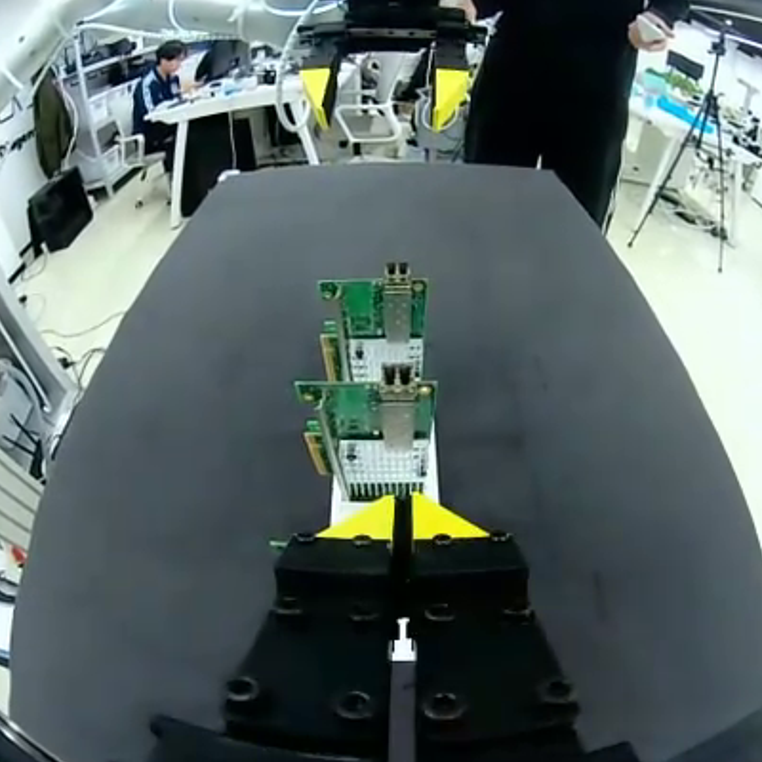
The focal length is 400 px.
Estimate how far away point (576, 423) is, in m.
0.33
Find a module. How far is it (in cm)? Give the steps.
Location: (378, 328)
Edges: (324, 325), (425, 321)
Apparent size = √((425 - 324)² + (325 - 321)²) = 101 px
Actual size ≈ 6.3 cm
Depth = focal length × actual size / apparent size = 400 × 6.3 / 101 = 25.0 cm
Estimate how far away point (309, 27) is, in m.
0.21
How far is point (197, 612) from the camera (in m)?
0.21
